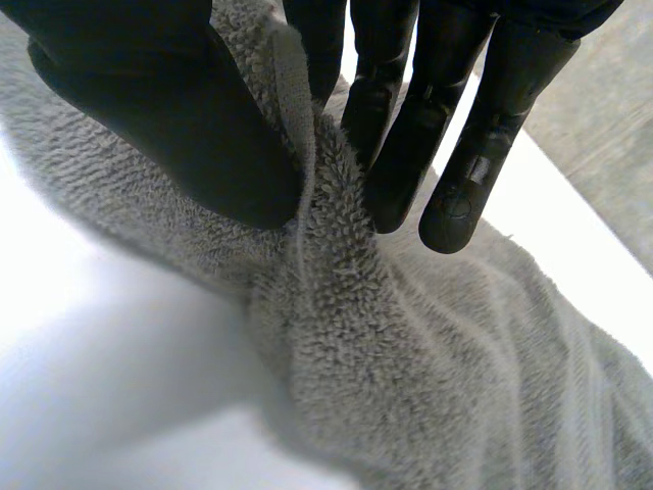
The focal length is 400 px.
### How far does the camera sit from pixel (646, 251), in millimetres?
536

### 410 mm — is pixel (601, 135) closer than that to the camera? Yes or no?
No

### what is distance of pixel (615, 104) to the camera
Report lengths in millimetres.
547

### From this vantage point, how far off is pixel (552, 104), in millimetres?
605

### Check whether the distance from the camera to pixel (622, 227) is below 900 mm. Yes or no?
Yes

### Pixel (608, 116) — depth, in millimetres?
554

### distance from pixel (622, 227) to pixel (608, 116), in millimetres?
155

